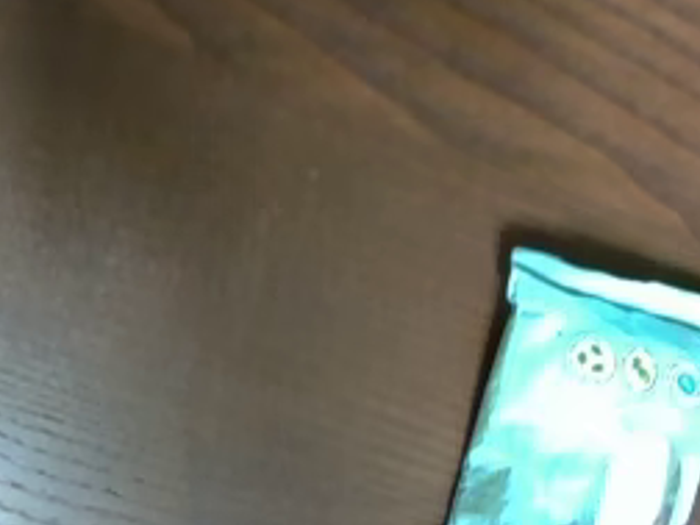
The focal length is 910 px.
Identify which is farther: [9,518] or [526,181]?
[526,181]

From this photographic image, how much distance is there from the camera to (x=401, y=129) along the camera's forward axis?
269mm

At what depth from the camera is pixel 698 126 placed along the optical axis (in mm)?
296

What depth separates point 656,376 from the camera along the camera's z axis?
26.3 centimetres

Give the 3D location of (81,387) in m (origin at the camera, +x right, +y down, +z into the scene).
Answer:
(-0.075, 0.035, 0.245)

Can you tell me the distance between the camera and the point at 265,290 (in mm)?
259

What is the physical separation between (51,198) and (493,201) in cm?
12.9

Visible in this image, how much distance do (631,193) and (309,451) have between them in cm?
12.5

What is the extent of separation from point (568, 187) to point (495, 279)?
3.5cm

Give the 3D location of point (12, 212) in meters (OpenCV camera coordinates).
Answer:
(-0.093, -0.014, 0.238)

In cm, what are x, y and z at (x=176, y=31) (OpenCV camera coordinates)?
(-4.9, -6.5, 24.9)

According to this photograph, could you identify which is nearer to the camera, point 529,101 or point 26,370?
point 26,370

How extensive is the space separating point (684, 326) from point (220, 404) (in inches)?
5.37

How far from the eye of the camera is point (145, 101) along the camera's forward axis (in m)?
0.247

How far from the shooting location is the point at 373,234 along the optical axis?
0.878 ft

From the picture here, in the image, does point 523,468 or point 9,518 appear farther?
point 523,468

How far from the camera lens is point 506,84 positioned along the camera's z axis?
0.277 m

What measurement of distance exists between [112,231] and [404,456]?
0.108 metres

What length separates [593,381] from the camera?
26.0 centimetres

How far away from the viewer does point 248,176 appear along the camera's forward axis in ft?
0.841

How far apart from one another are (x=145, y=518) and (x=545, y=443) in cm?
11.3
